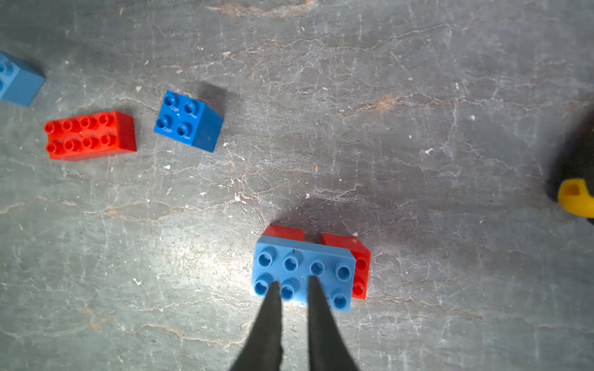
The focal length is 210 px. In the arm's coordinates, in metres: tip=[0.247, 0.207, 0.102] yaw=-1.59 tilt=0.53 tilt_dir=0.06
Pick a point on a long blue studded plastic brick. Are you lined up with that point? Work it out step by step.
Long blue studded plastic brick: pixel (287, 260)
Where the gripper would land: (296, 270)
Error right in the image ≈ -0.005 m
Error up in the image ≈ 0.006 m
Image right, in the arm's axes = (cos(yaw), sin(yaw)) = (cos(-1.59), sin(-1.59)) = (-0.019, -1.000)
Image up, in the arm's axes = (-sin(yaw), cos(yaw)) = (1.000, -0.019)
Move = error right × image right + error up × image up = -0.005 × (-0.019, -1.000) + 0.006 × (1.000, -0.019) = (0.006, 0.005) m
Target = tip + move = (0.247, 0.207) + (0.006, 0.005) = (0.253, 0.212) m
Length of the move = √(0.006² + 0.005²) = 0.008 m
Lined up (within 0.02 m)? 0.008 < 0.02, so yes
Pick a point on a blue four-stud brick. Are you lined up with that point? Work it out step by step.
Blue four-stud brick: pixel (188, 121)
Where the gripper would land: (296, 270)
Error right in the image ≈ -0.083 m
Error up in the image ≈ 0.095 m
Image right, in the arm's axes = (cos(yaw), sin(yaw)) = (cos(-1.59), sin(-1.59)) = (-0.019, -1.000)
Image up, in the arm's axes = (-sin(yaw), cos(yaw)) = (1.000, -0.019)
Move = error right × image right + error up × image up = -0.083 × (-0.019, -1.000) + 0.095 × (1.000, -0.019) = (0.097, 0.081) m
Target = tip + move = (0.247, 0.207) + (0.097, 0.081) = (0.344, 0.288) m
Length of the move = √(0.097² + 0.081²) = 0.126 m
Lined up (within 0.02 m)? 0.126 ≥ 0.02, so no
